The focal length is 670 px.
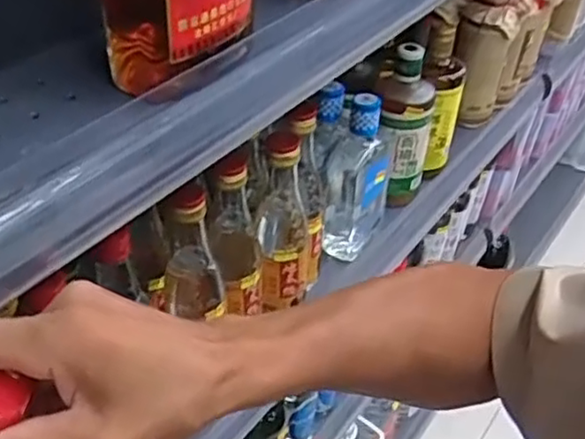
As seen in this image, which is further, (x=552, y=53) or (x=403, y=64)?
(x=552, y=53)

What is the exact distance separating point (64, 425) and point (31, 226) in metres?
0.089

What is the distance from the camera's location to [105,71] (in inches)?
14.41

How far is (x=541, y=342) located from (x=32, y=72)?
0.306 metres

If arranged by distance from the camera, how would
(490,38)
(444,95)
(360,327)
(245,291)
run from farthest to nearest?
(490,38) → (444,95) → (245,291) → (360,327)

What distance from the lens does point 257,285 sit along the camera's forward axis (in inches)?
23.76

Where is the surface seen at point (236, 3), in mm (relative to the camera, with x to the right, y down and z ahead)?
(-30, -114, 361)

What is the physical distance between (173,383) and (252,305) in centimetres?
33.5

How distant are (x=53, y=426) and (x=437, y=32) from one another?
0.612 meters

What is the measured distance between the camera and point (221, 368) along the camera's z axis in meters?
0.299

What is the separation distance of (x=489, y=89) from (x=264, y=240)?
1.615ft

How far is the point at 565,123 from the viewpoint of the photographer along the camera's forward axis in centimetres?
148.4

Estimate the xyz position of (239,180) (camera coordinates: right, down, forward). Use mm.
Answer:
(-42, -31, 538)

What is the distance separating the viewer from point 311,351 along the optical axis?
31.8 centimetres

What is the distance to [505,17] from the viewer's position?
85.9 centimetres

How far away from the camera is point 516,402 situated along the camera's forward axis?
375 millimetres

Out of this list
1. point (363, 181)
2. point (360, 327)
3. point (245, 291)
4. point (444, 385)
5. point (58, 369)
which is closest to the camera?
point (58, 369)

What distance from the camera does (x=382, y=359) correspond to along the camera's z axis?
34.9cm

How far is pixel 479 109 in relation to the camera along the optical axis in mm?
961

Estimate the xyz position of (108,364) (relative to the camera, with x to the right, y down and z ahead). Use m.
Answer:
(-0.075, 0.059, 0.268)

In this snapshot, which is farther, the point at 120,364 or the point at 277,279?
the point at 277,279

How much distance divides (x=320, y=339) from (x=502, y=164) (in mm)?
946

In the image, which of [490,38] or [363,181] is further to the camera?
[490,38]
